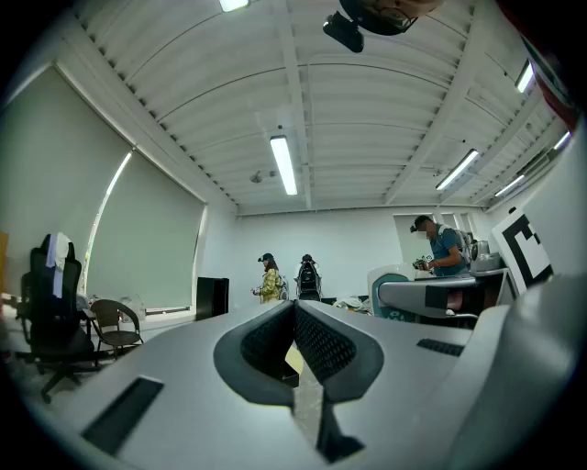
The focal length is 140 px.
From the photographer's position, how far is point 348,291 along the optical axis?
317.9 cm

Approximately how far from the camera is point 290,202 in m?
3.854

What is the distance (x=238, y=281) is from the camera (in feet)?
11.875

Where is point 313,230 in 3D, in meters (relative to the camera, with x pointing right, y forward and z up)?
(0.507, 3.704, 0.109)

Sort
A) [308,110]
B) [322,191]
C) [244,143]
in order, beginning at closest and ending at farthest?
[308,110] → [244,143] → [322,191]

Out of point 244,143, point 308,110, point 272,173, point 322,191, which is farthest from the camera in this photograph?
point 322,191

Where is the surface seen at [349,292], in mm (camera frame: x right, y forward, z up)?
(1379, 3169, -1432)

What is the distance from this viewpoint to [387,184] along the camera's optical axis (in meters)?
2.981

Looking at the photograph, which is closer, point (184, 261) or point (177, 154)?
point (177, 154)

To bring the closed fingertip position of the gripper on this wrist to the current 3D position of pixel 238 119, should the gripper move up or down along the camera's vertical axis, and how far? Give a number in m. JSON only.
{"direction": "up", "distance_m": 1.727}

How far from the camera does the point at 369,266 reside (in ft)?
10.721

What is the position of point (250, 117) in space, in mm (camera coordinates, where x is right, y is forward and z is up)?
(-621, 1578, 1685)

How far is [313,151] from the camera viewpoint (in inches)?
88.29

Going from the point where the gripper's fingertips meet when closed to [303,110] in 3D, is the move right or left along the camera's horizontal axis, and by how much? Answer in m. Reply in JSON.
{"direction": "right", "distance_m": 0.101}

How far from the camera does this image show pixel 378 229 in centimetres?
347.3

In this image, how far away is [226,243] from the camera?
3514mm

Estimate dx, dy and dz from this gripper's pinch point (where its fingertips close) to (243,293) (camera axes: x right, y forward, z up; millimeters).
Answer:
(-1405, 3405, -1552)

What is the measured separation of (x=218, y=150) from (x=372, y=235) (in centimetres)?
402.9

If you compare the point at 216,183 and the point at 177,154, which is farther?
the point at 216,183

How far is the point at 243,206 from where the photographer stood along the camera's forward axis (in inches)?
156.97

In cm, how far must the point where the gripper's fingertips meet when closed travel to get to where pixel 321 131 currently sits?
245.3

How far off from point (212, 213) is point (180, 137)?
5.809ft

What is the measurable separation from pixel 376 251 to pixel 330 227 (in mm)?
1387

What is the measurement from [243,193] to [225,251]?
5.348 feet

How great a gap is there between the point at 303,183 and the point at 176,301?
12.027 ft

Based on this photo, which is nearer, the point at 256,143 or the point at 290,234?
the point at 256,143

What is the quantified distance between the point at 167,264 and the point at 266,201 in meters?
2.807
